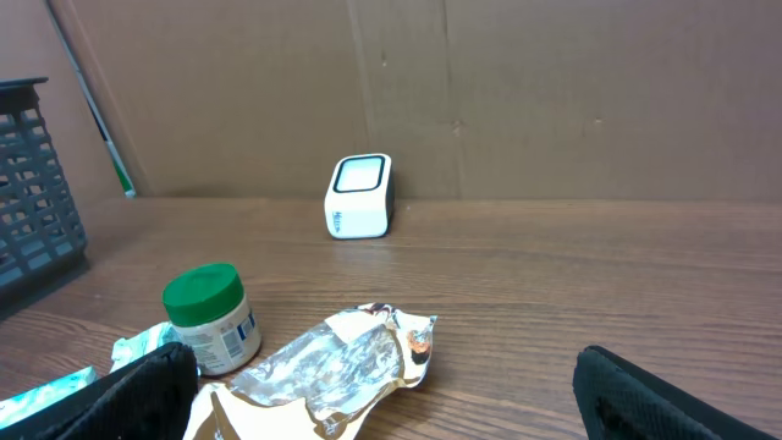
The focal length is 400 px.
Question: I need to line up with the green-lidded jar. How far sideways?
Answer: Left 15.3 cm.

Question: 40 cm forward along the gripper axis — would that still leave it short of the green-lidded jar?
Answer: No.

